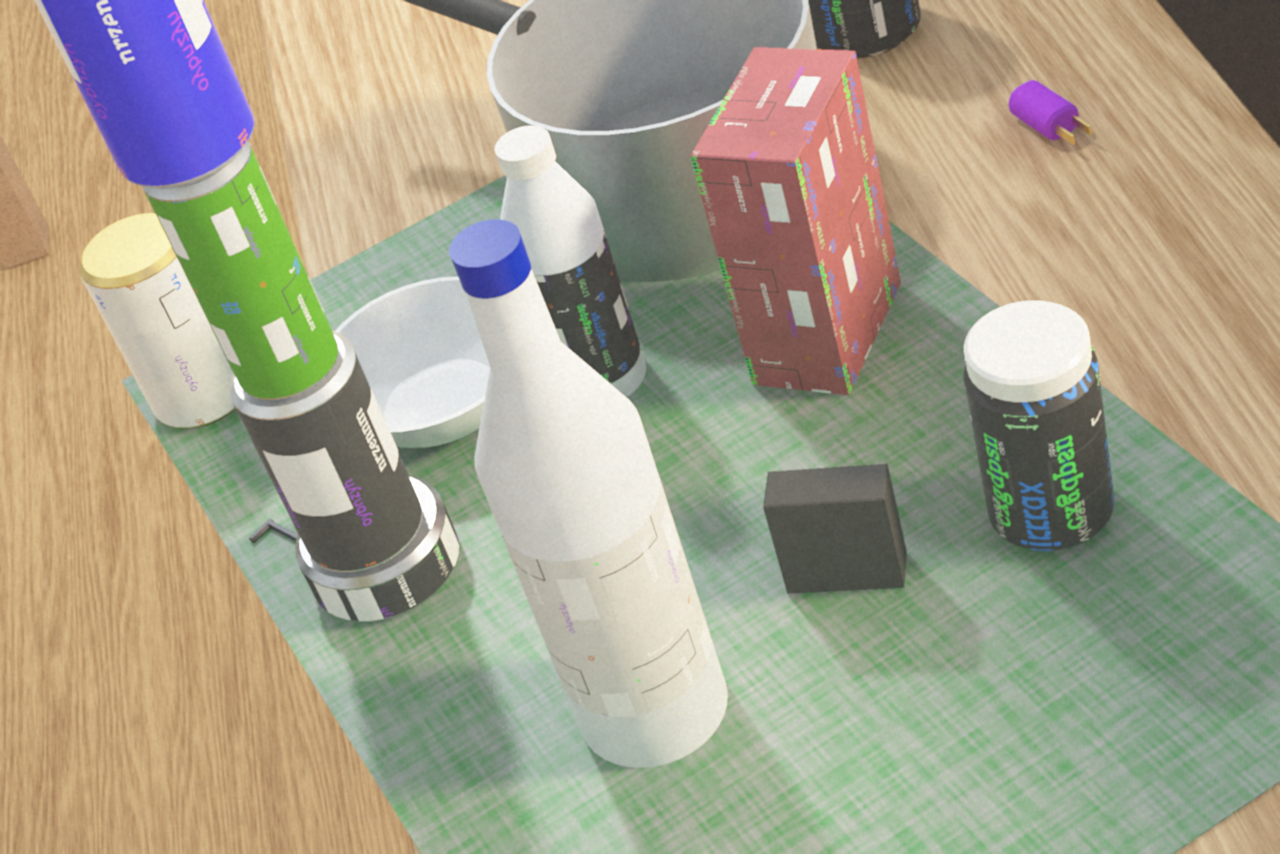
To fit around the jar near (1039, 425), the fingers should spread 2.5 in.
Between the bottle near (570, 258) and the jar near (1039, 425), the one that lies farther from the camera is the bottle.
